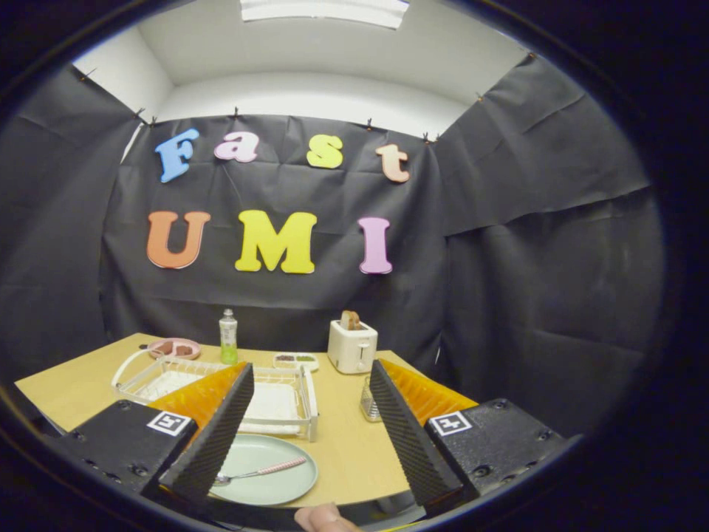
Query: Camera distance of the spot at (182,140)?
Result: about 32.8 inches
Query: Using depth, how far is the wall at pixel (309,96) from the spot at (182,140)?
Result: about 32.6 inches
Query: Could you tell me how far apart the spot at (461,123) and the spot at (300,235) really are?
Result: about 44.5 inches
